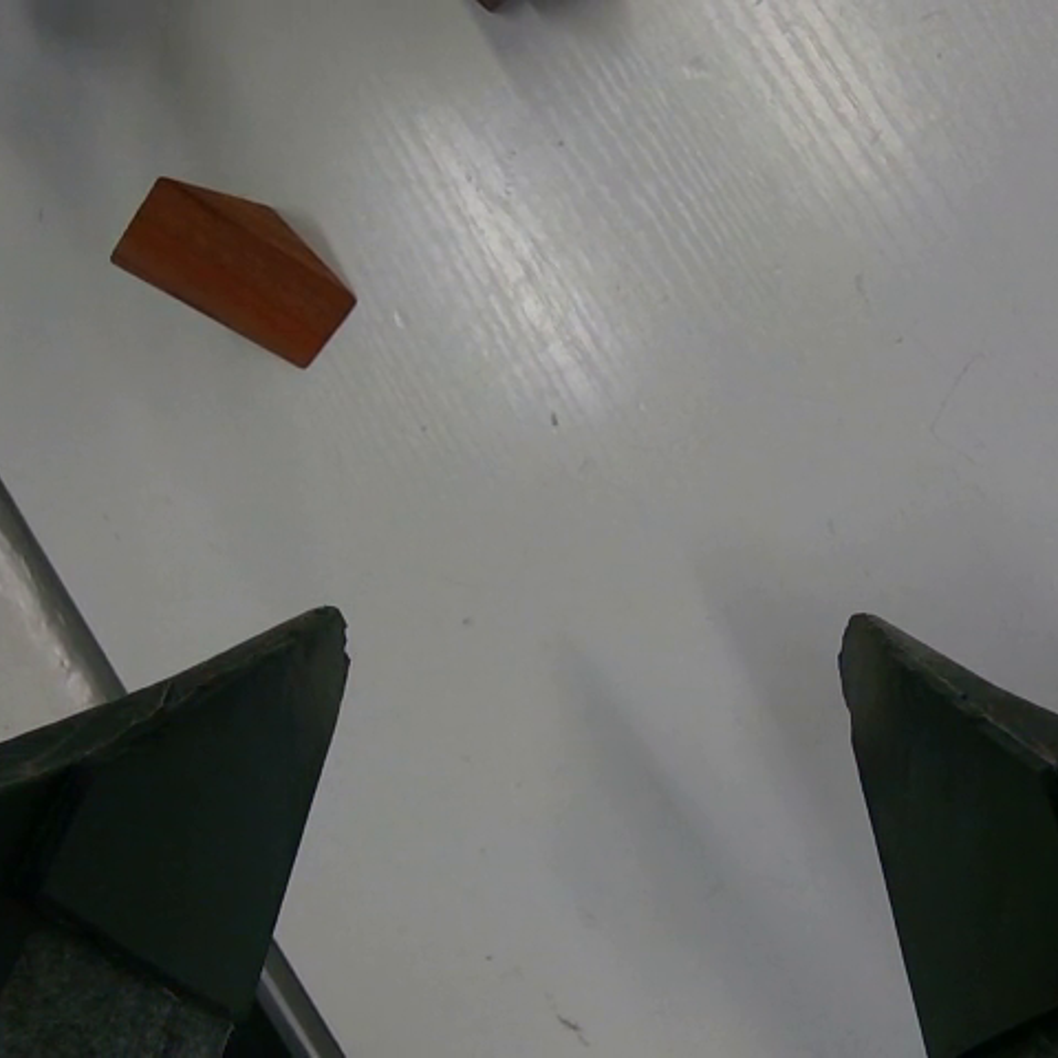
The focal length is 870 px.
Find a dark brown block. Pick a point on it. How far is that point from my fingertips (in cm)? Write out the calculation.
Where the fingertips would meet: at (590, 632), depth ≈ 14.9 cm
Dark brown block: at (219, 252), depth ≈ 23.7 cm
Forward = object depth - fingertip depth = 23.7 - 14.9 = 8.8 cm
Right of the fingertips ≈ -10.6 cm
Down from the fingertips ≈ -9.3 cm
Distance = sqrt(forward^2 + right^2 + down^2) = sqrt(8.8^2 + (-10.6)^2 + (-9.3)^2) = 16.6 cm
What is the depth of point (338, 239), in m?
0.256
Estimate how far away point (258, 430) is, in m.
0.275
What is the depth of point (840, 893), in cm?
24.2
